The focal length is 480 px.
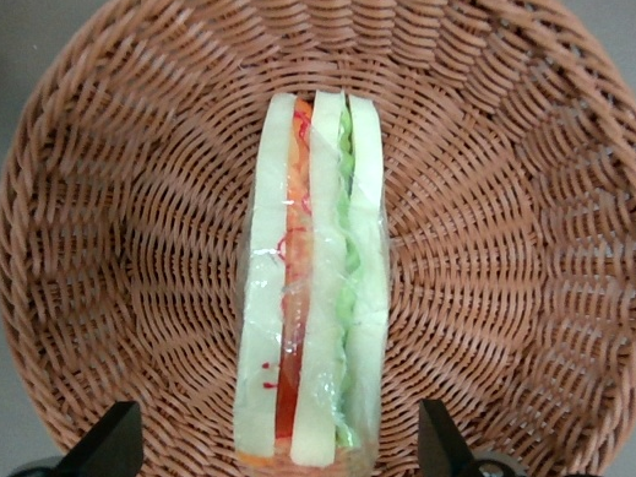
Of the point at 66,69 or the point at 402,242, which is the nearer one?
the point at 66,69

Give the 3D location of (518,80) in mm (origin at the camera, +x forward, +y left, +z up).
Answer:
(197, -84, 66)

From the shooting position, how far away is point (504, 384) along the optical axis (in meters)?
0.239

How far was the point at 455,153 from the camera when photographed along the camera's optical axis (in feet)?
0.740

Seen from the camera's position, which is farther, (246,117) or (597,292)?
(246,117)

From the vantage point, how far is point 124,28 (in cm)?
19.4

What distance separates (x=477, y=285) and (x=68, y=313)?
20.2 cm

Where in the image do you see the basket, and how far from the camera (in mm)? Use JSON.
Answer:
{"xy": [537, 177], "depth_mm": 222}

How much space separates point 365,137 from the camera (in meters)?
0.196

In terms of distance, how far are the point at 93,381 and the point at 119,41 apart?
16.1 cm

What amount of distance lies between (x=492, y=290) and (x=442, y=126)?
8.4 cm

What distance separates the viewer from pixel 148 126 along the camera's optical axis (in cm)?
23.5

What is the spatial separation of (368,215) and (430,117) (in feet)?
0.249

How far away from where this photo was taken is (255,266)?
0.530 feet

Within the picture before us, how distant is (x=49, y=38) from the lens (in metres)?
0.258

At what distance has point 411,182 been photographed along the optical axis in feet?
0.756

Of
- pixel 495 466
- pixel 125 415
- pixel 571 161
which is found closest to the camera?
pixel 495 466

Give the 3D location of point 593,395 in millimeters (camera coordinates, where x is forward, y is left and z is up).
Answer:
(202, -123, -70)
